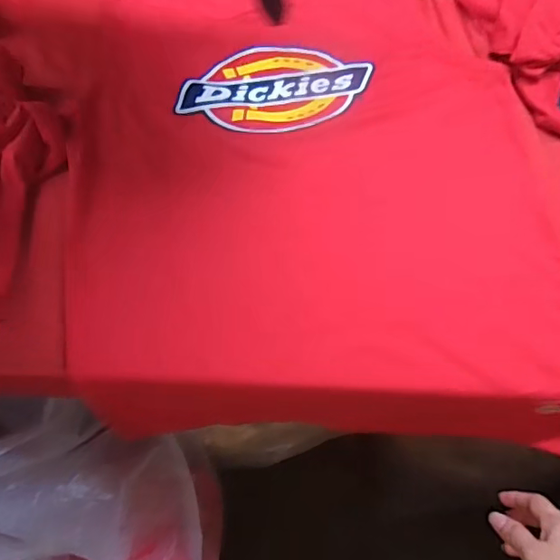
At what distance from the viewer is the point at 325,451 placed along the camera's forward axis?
1.143m

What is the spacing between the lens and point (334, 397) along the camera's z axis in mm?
553

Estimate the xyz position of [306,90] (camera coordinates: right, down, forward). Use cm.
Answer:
(2.8, -22.0, 62.2)

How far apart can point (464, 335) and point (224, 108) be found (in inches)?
14.39

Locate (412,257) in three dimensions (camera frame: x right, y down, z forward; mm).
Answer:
(141, -22, 567)

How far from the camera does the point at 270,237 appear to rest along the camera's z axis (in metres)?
0.559

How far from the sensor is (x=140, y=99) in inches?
23.68

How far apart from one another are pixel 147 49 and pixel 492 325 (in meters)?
0.518

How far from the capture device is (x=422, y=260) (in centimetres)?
56.5

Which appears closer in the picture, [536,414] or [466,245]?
[536,414]

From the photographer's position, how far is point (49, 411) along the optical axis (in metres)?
0.650

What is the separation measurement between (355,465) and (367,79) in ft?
2.671

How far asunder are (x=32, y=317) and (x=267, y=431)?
405mm

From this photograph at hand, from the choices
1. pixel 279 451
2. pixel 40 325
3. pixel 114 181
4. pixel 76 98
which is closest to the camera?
pixel 40 325

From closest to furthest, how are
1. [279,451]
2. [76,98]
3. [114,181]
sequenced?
[114,181]
[76,98]
[279,451]

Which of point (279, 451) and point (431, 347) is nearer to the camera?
point (431, 347)

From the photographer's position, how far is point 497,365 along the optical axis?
52.6 cm

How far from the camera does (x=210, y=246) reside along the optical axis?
0.537 meters

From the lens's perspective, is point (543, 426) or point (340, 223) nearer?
point (543, 426)

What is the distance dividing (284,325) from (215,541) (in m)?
0.372

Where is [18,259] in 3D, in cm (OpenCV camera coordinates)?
(-26.5, -2.0, 49.6)

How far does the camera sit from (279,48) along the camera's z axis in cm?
64.8

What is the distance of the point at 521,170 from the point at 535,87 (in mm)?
106
